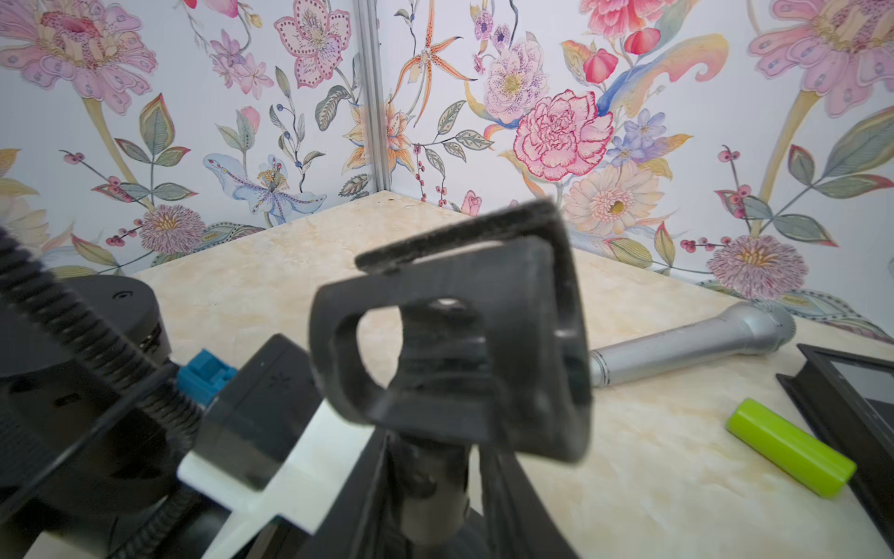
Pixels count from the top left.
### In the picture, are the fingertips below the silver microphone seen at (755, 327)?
Yes.

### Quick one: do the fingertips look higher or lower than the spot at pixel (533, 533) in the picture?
The fingertips are higher in the picture.

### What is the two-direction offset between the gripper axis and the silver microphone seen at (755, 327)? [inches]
The gripper should go 12.3in to the right and 3.9in down.

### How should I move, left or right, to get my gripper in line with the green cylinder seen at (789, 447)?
Confirmed: right.

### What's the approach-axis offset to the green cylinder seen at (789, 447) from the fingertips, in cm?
It's 9.0cm.

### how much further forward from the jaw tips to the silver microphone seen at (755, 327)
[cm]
Something like 19.2cm.

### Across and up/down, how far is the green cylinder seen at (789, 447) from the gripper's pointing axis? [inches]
The sideways and vertical offset from the gripper's axis to the green cylinder seen at (789, 447) is 10.1in to the right and 4.9in down.

